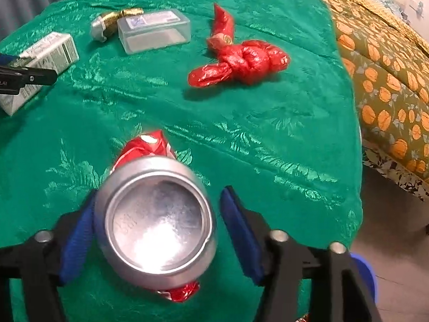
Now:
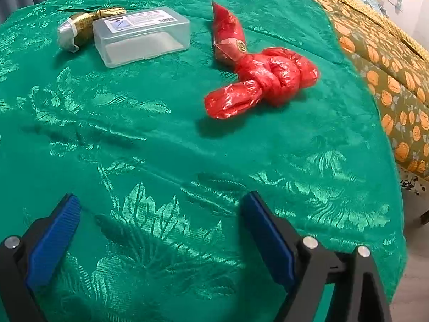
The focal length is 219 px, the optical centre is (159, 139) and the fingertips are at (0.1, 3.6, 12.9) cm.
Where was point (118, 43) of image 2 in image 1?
[135, 36]
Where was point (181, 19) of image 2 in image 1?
[184, 19]
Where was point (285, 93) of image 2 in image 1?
[254, 73]
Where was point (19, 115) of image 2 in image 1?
[61, 84]
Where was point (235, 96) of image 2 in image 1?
[209, 72]
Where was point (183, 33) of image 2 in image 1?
[186, 29]
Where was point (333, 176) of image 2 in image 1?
[288, 136]
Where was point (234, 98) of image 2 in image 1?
[208, 74]
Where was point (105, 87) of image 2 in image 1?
[124, 67]
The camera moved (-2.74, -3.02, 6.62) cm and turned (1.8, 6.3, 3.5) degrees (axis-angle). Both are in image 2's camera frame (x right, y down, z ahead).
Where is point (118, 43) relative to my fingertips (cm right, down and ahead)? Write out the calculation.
Match in image 1: (135, 36)
Lens distortion: noticeable, but triangulation still works here
With the camera's turn undone = (135, 36) rotated by (-1.8, -6.3, -3.5) degrees = (105, 45)
Disparity in x = 105 - 118 = -13 px
Pixels from centre = 105 - 159 = -54 px
Depth = (focal length * move right - pixels from centre * move ahead) / disparity = (219 * (-2.74) - (-54) * 6.62) / (-13) = (-600.06 - (-357.48)) / (-13) = -242.58 / (-13) = 18.7 cm
Right of the camera ≈ -3.8 cm
Down from the camera ≈ -9.0 cm
From the fingertips = (right, down, depth) - fingertips = (-3.8, -9.0, 18.7) - (0.1, 3.6, 12.9) = (-3.9, -12.6, 5.8) cm
Between the fingers? no
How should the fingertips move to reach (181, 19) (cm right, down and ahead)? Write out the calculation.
Match in image 1: (184, 19)
Lens distortion: noticeable, but triangulation still works here
With the camera's turn undone = (184, 19) rotated by (-1.8, -6.3, -3.5) degrees = (153, 28)
Disparity in x = 153 - 181 = -28 px
Pixels from centre = 153 - 159 = -6 px
Depth = (focal length * move right - pixels from centre * move ahead) / disparity = (219 * (-2.74) - (-6) * 6.62) / (-28) = (-600.06 - (-39.72)) / (-28) = -560.34 / (-28) = 20.0 cm
Right of the camera ≈ 2.3 cm
Down from the camera ≈ -12.3 cm
From the fingertips = (right, down, depth) - fingertips = (2.3, -12.3, 20.0) - (0.1, 3.6, 12.9) = (2.2, -15.9, 7.1) cm
Between the fingers? no
